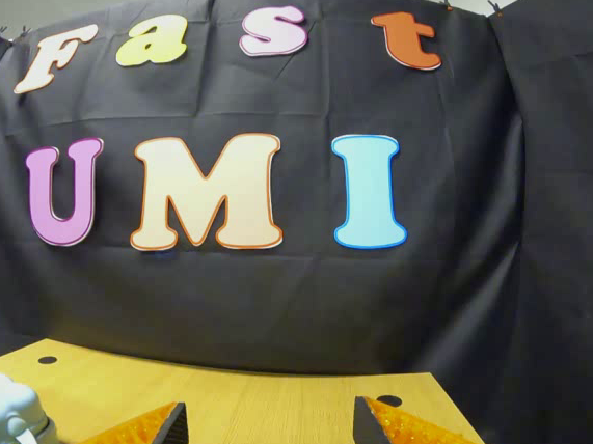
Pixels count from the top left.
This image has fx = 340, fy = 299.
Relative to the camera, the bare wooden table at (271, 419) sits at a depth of 20 inches.
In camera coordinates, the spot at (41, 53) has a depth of 32 inches.
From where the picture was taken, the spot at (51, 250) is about 29 inches away.
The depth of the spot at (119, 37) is 32 inches.
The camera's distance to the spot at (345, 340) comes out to 30 inches.
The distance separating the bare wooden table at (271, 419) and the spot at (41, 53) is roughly 59 inches.
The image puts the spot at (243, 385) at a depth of 26 inches.
